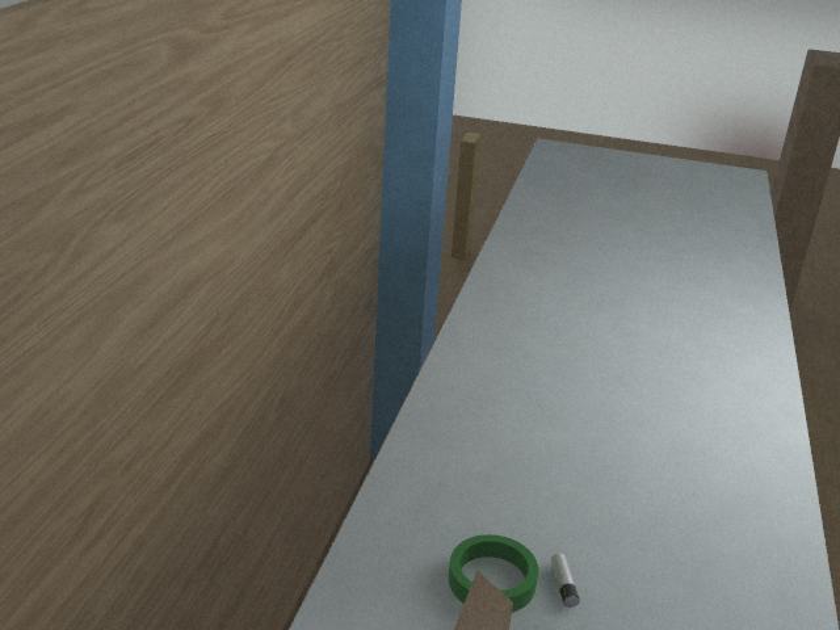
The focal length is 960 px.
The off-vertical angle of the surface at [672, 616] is 90°.
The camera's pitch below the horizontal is 29°.
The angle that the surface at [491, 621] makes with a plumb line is 19°.
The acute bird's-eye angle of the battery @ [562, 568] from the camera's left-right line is 84°.
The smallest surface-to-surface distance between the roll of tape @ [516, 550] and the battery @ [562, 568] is 2.1 centimeters.
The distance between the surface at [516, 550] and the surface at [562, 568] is 5.5 centimeters.
